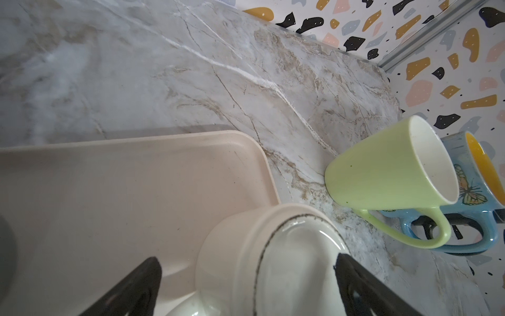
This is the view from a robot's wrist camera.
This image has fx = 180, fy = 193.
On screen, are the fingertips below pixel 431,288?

no

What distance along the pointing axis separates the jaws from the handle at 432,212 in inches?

2.3

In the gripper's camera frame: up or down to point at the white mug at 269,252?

up

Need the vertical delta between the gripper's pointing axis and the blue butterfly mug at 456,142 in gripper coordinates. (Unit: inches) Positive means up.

0.9

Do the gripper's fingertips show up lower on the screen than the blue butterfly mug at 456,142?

yes

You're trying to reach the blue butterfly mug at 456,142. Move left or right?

right

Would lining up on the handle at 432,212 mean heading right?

yes

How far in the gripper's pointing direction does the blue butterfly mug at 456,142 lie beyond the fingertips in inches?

4.7

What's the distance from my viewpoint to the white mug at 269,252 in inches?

3.1

